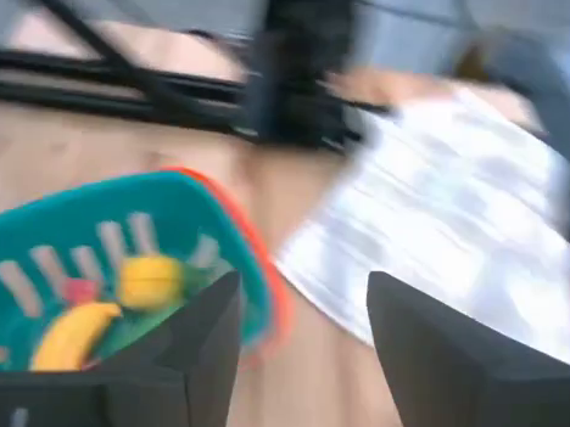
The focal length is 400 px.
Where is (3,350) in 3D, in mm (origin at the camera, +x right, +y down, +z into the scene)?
(-218, 106, 294)

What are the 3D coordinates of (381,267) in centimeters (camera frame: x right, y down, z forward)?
(9.7, 5.4, 40.1)

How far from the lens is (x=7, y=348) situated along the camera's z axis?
296 mm

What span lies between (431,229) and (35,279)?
14.77 inches

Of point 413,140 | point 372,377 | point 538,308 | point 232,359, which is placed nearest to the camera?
point 232,359

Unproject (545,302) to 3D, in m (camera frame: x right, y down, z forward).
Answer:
(0.272, 0.093, 0.418)

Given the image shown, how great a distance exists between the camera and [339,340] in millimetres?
369

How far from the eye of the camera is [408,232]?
418mm

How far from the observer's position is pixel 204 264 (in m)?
0.355

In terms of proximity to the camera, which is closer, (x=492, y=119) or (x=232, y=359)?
(x=232, y=359)

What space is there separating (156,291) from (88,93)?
26.9cm

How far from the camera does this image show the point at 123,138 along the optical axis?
1.454ft

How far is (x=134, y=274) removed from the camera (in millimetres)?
323

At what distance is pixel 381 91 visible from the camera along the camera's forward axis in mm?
584

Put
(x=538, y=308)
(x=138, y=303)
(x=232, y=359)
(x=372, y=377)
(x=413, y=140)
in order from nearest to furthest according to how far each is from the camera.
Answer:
(x=232, y=359) < (x=138, y=303) < (x=372, y=377) < (x=538, y=308) < (x=413, y=140)

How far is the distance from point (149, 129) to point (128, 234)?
16.8cm

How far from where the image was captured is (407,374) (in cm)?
8.2

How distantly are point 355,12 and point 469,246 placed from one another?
260 millimetres

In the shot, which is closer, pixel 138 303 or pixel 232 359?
pixel 232 359

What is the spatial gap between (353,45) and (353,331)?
282 millimetres

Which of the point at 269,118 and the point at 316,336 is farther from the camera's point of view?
the point at 269,118

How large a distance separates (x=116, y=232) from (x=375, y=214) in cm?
26.1

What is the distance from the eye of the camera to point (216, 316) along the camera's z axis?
7.5cm
